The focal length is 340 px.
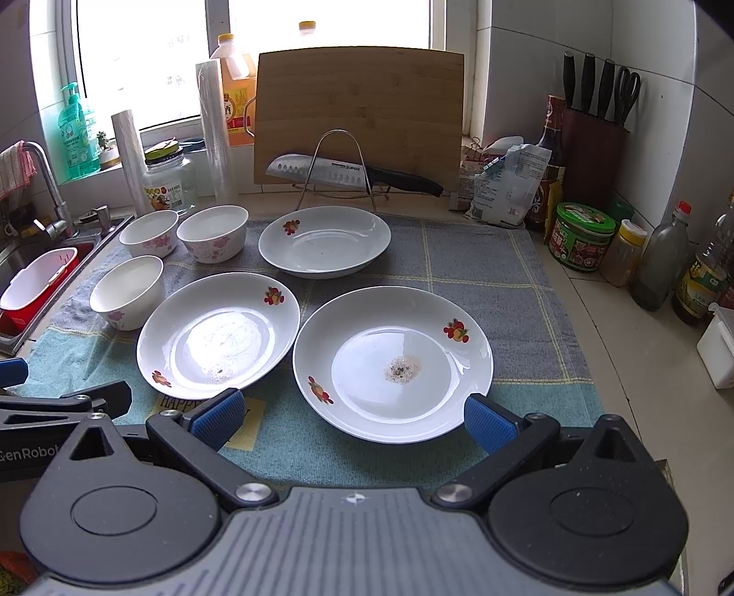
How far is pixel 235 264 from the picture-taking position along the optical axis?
0.467 m

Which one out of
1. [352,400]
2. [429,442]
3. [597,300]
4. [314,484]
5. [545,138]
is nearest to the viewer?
[314,484]

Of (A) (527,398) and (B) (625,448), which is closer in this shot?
(B) (625,448)

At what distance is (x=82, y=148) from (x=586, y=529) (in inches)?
41.83

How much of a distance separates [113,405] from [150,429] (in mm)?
96

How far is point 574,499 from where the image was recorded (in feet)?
0.151

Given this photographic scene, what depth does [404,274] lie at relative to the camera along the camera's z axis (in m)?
0.438

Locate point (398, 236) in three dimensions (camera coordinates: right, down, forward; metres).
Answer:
(0.066, -0.118, 0.510)

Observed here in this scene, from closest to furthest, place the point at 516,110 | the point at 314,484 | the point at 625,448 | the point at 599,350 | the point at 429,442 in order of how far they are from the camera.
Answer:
1. the point at 625,448
2. the point at 314,484
3. the point at 429,442
4. the point at 599,350
5. the point at 516,110

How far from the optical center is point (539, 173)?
1.495 feet

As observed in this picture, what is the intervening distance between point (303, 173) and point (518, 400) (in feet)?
1.543

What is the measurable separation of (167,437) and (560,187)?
2.004 feet

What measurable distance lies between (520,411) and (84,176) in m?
1.055

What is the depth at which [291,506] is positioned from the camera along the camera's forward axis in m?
0.052

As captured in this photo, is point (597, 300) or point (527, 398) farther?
point (597, 300)

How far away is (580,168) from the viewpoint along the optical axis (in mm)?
447

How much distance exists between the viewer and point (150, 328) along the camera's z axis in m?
0.333

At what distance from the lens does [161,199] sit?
56.2cm

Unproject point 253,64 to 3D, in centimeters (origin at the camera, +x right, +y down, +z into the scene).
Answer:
(-19.9, -49.0, 51.7)

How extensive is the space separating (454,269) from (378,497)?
1.383ft

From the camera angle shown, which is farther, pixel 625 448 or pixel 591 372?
pixel 591 372

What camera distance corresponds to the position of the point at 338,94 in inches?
18.91

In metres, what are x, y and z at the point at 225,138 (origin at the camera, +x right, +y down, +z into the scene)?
(-0.239, -0.323, 0.537)
